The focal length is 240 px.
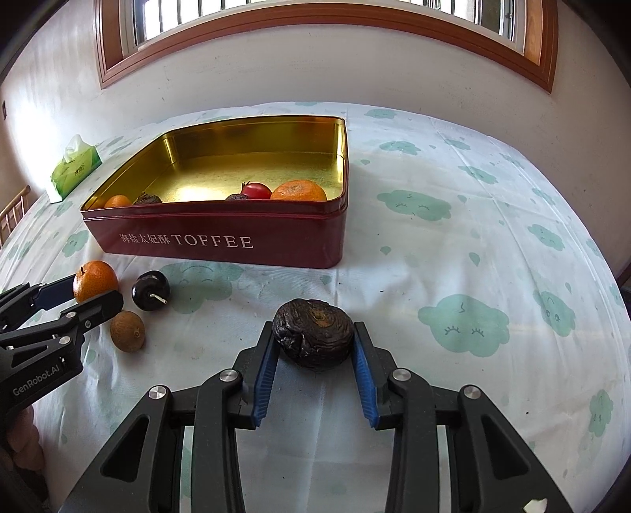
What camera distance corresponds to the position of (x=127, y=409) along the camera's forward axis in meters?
0.091

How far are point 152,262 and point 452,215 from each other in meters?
0.263

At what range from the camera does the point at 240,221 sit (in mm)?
133

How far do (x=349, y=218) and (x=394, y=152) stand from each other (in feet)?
0.534

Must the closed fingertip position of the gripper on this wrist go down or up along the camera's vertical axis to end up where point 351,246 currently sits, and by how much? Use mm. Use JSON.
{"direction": "up", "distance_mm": 51}

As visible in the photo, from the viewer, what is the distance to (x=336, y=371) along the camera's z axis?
0.115 metres

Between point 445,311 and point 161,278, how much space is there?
0.179 metres

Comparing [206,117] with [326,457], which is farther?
[206,117]

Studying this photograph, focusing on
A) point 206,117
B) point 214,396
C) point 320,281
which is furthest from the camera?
point 206,117

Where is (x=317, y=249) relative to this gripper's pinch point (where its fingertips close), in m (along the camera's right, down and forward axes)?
(0.001, -0.048, 0.016)

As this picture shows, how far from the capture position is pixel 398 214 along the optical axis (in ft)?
0.638

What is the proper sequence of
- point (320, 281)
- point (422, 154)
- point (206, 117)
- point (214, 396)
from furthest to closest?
1. point (206, 117)
2. point (422, 154)
3. point (320, 281)
4. point (214, 396)

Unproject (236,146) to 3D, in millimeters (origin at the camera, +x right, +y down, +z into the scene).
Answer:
(-98, -152, 265)

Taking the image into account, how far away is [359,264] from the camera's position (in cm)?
16.0

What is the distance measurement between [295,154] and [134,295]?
0.227m

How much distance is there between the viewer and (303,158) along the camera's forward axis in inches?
10.25

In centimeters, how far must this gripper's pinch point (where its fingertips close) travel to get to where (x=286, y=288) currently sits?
3.5

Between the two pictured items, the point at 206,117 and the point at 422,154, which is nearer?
the point at 422,154

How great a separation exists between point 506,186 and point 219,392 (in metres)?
0.391

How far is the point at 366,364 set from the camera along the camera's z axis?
0.085m

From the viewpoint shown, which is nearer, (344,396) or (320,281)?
(344,396)

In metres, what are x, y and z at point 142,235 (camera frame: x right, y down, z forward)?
(-0.129, -0.025, 0.148)

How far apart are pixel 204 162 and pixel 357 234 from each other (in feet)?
0.734

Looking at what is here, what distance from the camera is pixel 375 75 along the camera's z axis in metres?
0.460

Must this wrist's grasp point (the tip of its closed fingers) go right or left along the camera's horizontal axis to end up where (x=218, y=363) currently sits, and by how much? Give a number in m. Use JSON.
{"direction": "left", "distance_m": 0.053}

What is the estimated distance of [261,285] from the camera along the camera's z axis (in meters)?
0.149

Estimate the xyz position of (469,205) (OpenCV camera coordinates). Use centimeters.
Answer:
(16.2, -6.6, 21.1)
